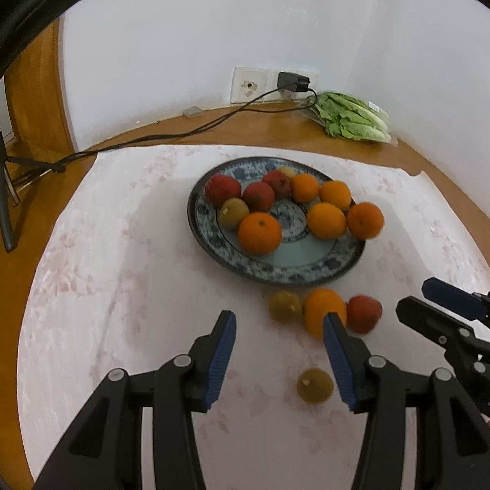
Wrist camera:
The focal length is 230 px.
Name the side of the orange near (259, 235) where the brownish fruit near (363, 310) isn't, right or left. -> left
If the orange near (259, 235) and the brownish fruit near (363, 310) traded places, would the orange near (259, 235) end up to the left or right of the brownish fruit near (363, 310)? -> right
